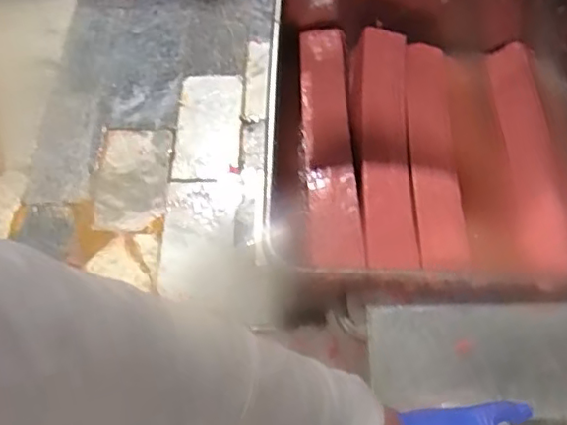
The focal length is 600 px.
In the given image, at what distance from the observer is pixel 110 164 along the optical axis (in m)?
1.800

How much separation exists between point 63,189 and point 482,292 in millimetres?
1347

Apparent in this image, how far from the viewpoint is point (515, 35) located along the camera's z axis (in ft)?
4.360

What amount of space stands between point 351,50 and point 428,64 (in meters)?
0.175

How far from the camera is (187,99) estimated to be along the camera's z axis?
1907 millimetres

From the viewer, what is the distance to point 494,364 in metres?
0.701

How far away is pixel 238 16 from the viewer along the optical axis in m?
2.113

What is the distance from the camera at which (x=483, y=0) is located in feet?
4.161

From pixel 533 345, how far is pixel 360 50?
797 mm

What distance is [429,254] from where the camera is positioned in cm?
104.7

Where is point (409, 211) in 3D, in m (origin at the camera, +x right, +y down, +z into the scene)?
(0.227, -0.003, 1.077)

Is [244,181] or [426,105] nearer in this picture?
[426,105]

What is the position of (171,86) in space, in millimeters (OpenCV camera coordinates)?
(-365, -415, 1997)

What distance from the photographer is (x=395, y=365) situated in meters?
0.720

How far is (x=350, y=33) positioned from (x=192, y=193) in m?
0.685

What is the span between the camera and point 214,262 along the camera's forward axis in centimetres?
167.9

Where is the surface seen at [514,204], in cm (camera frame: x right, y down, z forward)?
(48.2, -1.8, 123.0)

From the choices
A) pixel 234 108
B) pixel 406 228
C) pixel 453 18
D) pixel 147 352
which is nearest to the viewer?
pixel 147 352

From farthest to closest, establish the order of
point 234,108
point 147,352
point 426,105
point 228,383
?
point 234,108 → point 426,105 → point 228,383 → point 147,352

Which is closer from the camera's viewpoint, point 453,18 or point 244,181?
point 453,18

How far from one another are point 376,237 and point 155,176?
3.024 ft

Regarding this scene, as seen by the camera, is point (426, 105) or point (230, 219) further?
point (230, 219)

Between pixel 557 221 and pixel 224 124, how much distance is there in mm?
1048
